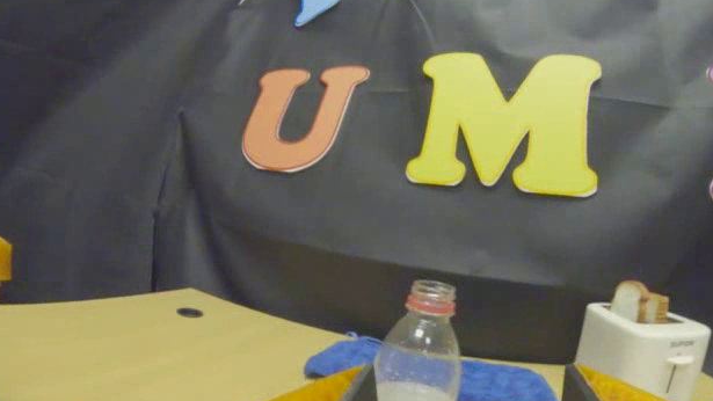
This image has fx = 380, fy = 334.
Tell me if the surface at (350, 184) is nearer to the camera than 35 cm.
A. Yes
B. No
B. No

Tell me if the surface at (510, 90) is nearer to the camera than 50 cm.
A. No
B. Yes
A. No

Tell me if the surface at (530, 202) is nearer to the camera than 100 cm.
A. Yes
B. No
A. Yes

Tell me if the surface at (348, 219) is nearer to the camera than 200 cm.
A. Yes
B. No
A. Yes

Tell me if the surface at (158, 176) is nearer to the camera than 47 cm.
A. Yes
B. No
B. No

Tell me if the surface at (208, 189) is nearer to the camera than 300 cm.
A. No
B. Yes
B. Yes

